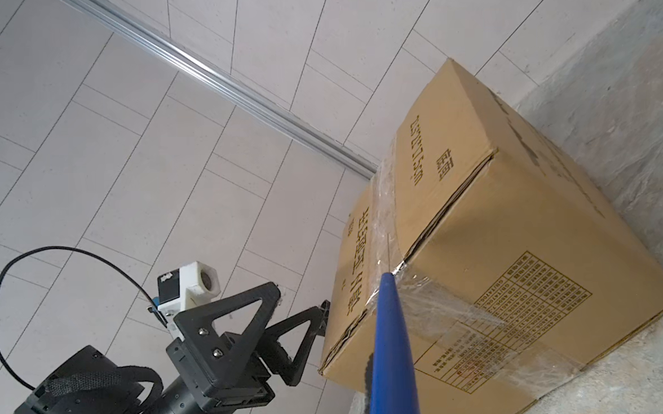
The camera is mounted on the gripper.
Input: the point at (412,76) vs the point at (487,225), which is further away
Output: point at (412,76)
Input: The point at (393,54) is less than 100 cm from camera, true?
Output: yes
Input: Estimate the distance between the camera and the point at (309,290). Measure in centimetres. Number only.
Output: 83.0
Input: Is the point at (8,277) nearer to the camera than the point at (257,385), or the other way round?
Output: point at (257,385)
